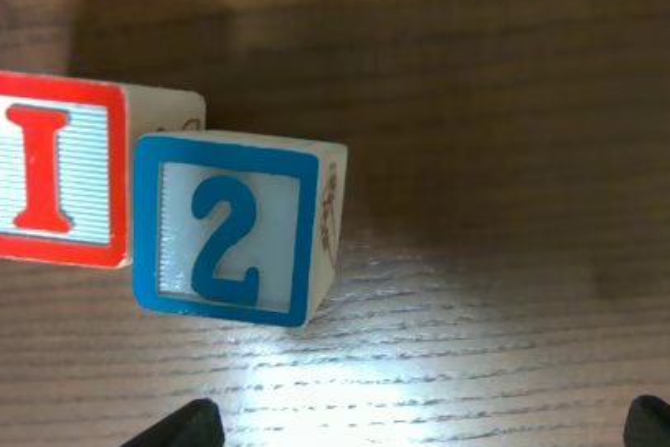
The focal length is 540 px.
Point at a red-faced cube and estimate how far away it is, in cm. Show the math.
Location: (43, 132)
Edges: (54, 263), (73, 79)
Apparent size = sqrt((73 - 54)^2 + (263 - 79)^2) = 185 px
Actual size ≈ 3.0 cm
Depth = focal length * actual size / apparent size = 540 * 3.0 / 185 = 8.8 cm
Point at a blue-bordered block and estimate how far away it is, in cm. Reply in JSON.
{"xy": [236, 193], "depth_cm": 8.3}
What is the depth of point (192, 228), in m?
0.085
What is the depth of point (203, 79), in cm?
11.0
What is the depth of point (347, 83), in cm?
11.0
